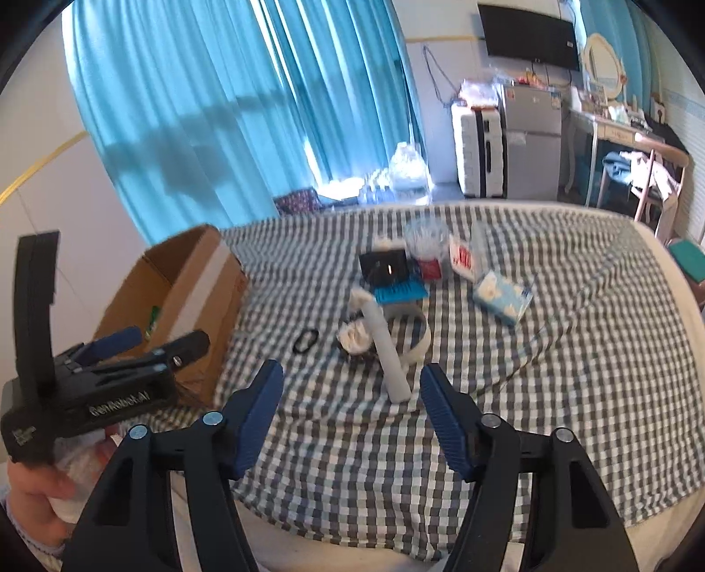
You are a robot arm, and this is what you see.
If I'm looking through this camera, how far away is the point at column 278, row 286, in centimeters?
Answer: Depth: 48.1 centimeters.
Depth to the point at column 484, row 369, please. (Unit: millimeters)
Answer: Estimated at 280 millimeters.
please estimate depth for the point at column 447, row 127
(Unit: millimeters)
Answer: The camera is 1579 millimeters from the point at column 447, row 127.
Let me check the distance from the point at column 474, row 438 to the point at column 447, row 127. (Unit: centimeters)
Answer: Just about 204.9 centimeters.
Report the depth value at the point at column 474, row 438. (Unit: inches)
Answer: About 2.7 inches from the camera.
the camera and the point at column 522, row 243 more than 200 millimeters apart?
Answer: yes
